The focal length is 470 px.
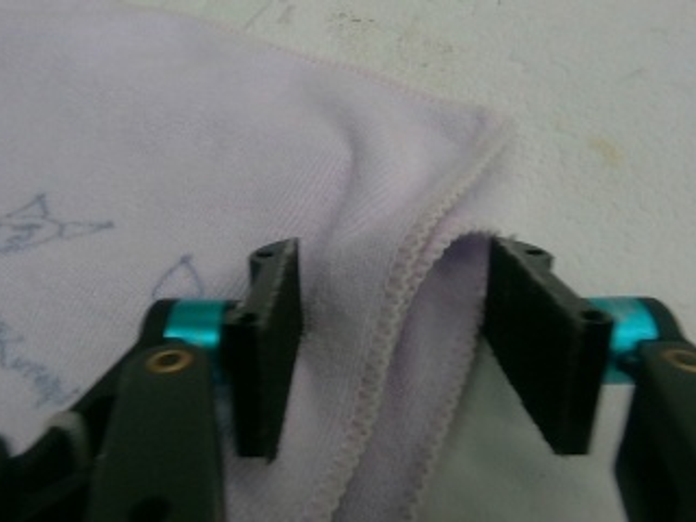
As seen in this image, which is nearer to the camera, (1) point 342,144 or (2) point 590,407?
(2) point 590,407

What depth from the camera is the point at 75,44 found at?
159 millimetres

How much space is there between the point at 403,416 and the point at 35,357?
0.250 feet

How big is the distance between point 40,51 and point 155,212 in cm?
9.4

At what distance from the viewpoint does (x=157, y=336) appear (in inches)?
2.85

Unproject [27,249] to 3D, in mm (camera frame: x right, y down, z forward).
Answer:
(-77, -3, 112)

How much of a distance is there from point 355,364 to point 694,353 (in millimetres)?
52

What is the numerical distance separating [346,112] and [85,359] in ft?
0.274

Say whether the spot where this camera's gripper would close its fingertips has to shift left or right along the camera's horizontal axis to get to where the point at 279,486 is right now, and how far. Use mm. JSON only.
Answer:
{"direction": "left", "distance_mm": 20}

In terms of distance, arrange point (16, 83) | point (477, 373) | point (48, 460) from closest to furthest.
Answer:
point (48, 460) < point (477, 373) < point (16, 83)

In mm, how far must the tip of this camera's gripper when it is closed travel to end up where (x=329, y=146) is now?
36

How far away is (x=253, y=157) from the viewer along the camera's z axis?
0.119m

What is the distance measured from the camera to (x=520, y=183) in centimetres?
12.6

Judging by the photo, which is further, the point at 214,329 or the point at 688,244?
the point at 688,244

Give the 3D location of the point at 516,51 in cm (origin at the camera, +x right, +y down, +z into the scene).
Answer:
(5.4, -6.7, 15.0)

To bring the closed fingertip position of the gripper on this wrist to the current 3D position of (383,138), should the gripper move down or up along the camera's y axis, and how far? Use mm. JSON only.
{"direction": "up", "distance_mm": 35}

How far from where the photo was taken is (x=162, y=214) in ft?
0.378

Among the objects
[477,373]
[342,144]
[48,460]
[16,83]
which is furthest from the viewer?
[16,83]

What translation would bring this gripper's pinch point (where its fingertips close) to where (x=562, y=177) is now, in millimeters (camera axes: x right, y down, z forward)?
(49, -29, 14)

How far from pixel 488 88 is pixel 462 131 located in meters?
0.035

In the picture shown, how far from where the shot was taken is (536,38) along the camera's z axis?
15.2 centimetres

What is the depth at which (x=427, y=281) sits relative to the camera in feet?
0.313

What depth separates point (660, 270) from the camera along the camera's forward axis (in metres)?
0.112

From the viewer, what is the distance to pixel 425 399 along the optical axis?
0.085 meters

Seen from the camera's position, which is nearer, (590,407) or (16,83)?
(590,407)

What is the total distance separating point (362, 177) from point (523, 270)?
0.042 meters

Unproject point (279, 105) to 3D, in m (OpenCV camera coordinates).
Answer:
(-0.019, -0.042, 0.128)
